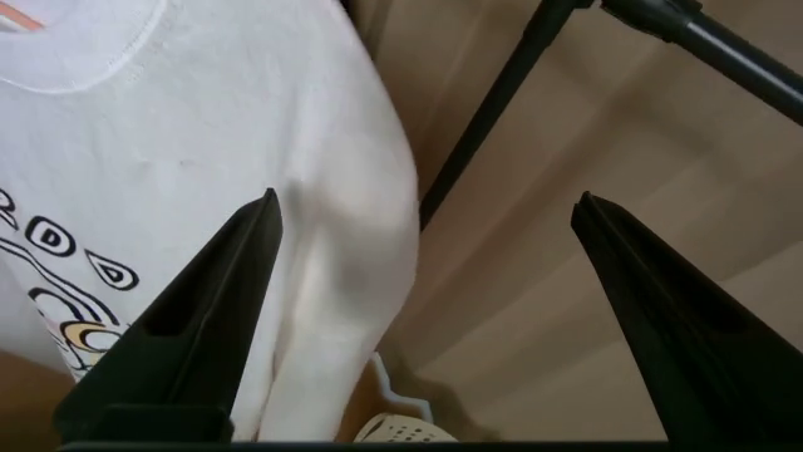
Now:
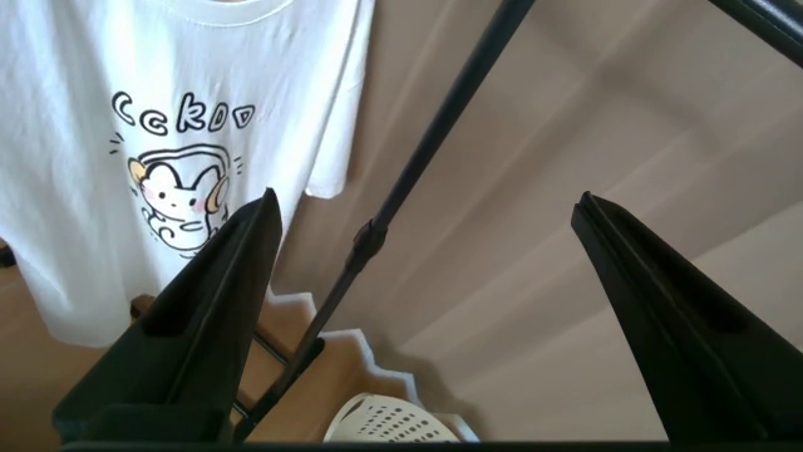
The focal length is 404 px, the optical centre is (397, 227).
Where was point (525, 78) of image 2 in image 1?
[538, 109]
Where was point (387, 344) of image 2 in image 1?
[404, 368]
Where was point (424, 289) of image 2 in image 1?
[442, 313]
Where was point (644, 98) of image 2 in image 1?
[655, 128]
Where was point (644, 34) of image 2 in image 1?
[653, 68]
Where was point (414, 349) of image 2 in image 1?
[432, 374]
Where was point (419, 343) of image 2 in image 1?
[437, 367]
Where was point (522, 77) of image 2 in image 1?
[536, 108]
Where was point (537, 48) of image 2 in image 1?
[550, 81]
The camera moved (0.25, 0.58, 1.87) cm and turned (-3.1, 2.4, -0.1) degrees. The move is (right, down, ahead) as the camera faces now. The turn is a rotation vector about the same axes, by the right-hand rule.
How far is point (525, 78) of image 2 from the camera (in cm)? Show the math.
In image 1: (538, 109)
Lens distortion: small
Without the rotation = (538, 109) rotated by (3.1, -2.4, 0.1) degrees = (522, 87)
Parallax in y = 87 − 78 = 9 px, too small to triangulate
Estimated depth ≈ 52.6 cm
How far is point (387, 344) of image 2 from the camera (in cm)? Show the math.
In image 1: (404, 368)
Lens distortion: small
Without the rotation = (404, 368) rotated by (3.1, -2.4, 0.1) degrees = (387, 344)
Parallax in x = 387 − 387 = 0 px, too small to triangulate
Estimated depth ≈ 116.5 cm
